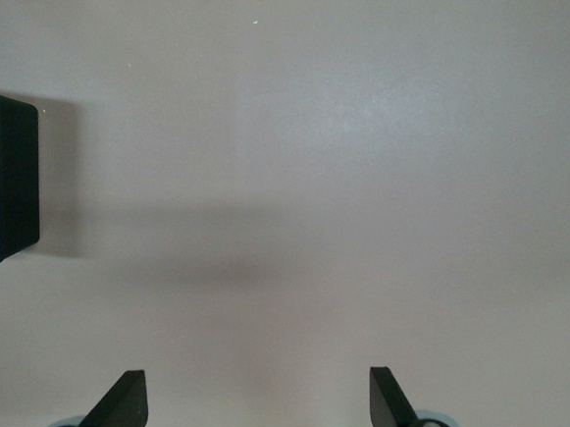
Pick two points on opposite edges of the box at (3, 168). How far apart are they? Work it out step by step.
Physical size ≈ 22.7 cm
Opposite edges: (3, 96), (3, 259)
Size in the image = 259 - 96 = 163 px
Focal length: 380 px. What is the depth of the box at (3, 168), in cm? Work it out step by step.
Depth = focal length × physical size / size in the image = 380 × 22.7 / 163 = 52.9 cm
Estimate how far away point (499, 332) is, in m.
0.636
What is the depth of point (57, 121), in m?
0.588
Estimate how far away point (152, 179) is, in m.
0.602
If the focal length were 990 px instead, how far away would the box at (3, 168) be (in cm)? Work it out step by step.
Depth = focal length × physical size / size in the image = 990 × 22.7 / 163 = 137.9 cm
